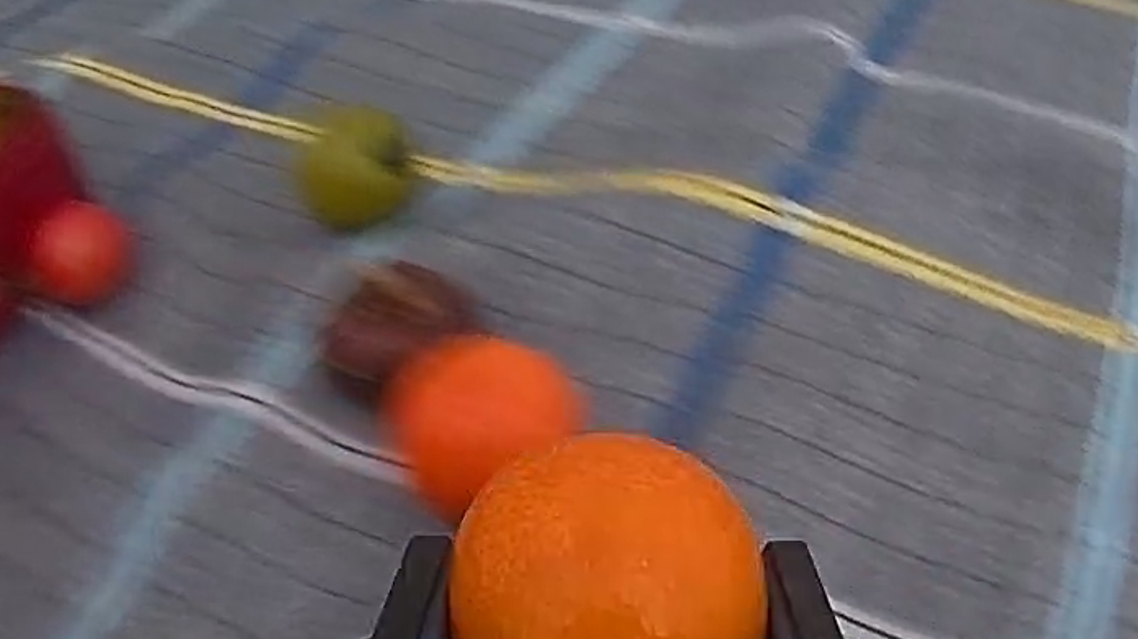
Which is nearest the camera out of the orange at pixel (611, 615) and the green fruit at pixel (356, 172)?
(A) the orange
(B) the green fruit
=> A
Can the hand, opened 2 centimeters, get around the green fruit at pixel (356, 172)?
(A) No
(B) Yes
=> A
